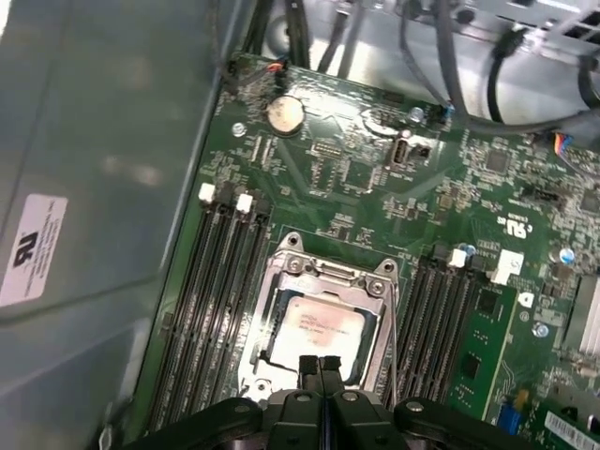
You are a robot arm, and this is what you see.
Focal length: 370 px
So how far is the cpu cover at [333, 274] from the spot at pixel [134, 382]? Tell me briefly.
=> Roughly 12.8 cm.
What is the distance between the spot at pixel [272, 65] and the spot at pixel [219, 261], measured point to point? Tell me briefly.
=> About 10.7 cm, straight-line.
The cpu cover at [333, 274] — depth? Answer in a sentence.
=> I'd say 20.3 cm.
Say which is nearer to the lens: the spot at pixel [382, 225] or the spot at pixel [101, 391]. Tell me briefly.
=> The spot at pixel [101, 391], I think.
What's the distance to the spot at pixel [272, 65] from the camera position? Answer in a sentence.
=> The depth is 18.9 cm.
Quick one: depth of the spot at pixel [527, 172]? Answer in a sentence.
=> I'd say 21.0 cm.
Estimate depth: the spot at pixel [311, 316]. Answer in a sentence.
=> The spot at pixel [311, 316] sits about 20.1 cm away.
